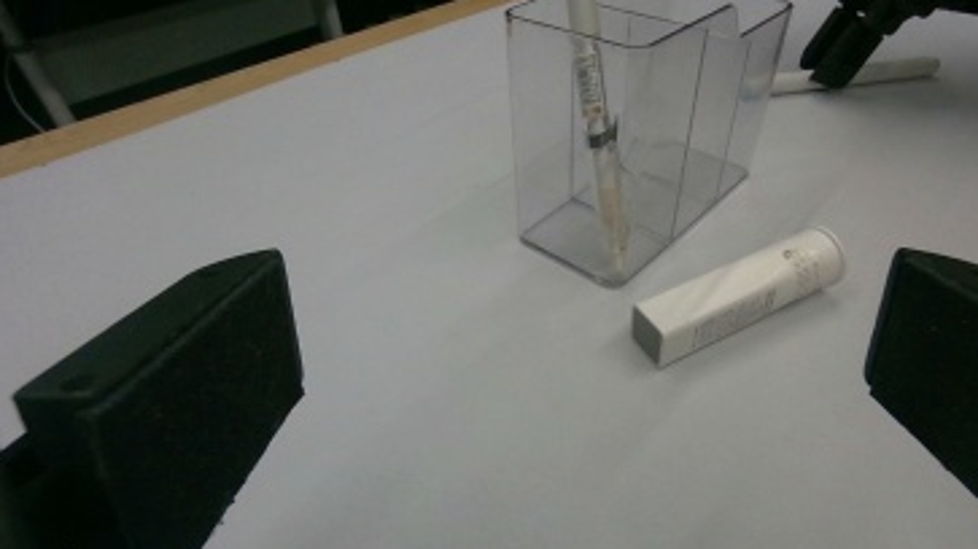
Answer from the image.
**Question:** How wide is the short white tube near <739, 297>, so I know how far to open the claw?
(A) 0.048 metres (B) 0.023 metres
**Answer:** B

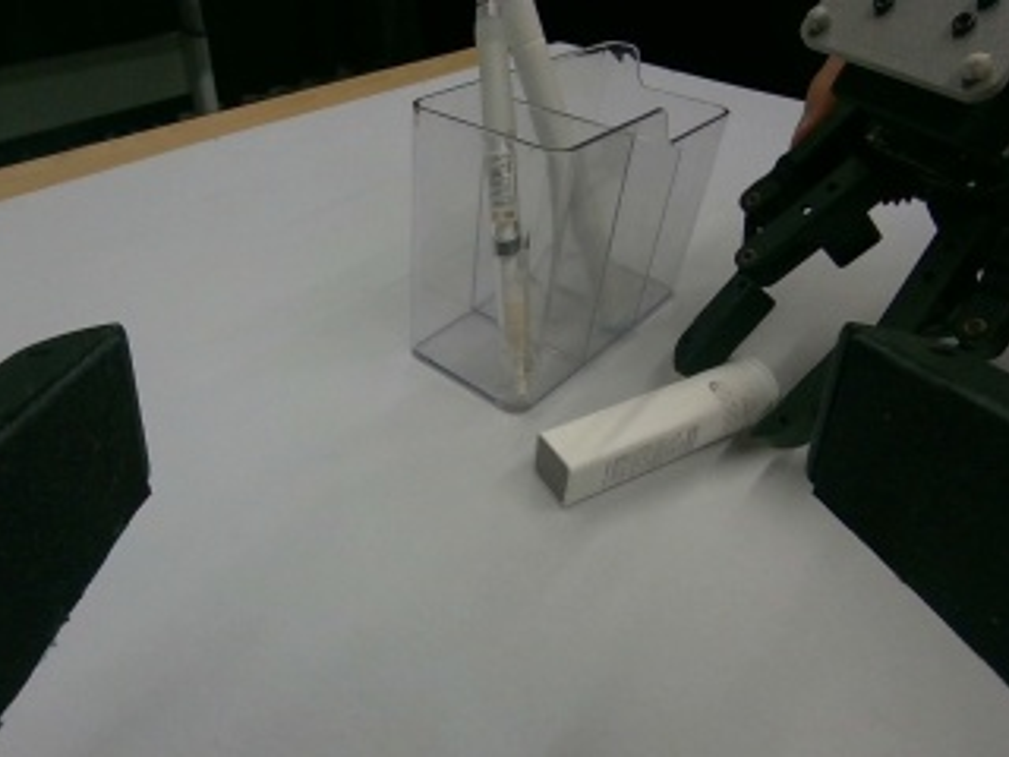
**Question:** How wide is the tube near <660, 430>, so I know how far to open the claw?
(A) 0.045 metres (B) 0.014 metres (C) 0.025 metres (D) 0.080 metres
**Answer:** C

